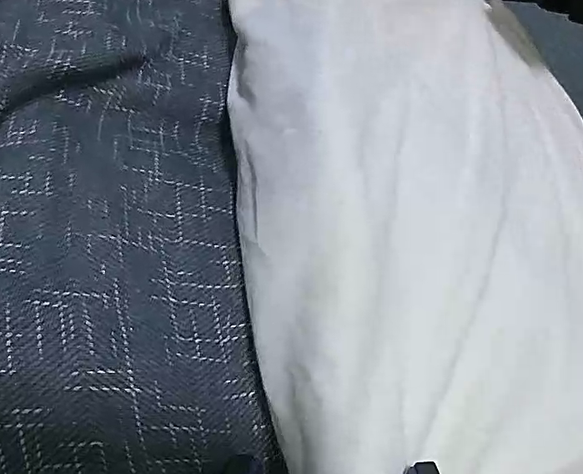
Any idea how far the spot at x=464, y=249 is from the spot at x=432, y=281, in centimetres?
2.2cm
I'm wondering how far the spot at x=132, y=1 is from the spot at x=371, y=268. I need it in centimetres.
12.5cm
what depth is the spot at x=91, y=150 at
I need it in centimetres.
13.6cm
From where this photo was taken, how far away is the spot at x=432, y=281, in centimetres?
15.3cm
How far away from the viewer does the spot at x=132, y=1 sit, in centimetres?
16.7cm
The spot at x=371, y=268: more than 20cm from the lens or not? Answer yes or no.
no
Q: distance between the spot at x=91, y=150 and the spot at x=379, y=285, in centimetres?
8.8cm
